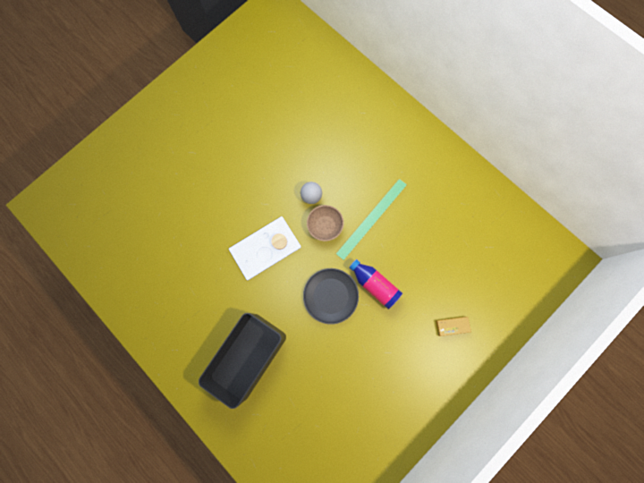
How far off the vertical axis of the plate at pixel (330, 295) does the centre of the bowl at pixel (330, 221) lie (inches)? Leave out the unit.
7.4
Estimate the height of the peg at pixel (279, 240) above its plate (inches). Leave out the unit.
0.6
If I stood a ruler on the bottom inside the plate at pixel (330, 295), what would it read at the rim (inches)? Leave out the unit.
0.4
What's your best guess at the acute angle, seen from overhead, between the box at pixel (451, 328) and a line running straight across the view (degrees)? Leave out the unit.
7
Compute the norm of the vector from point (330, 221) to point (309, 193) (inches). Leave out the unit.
3.8
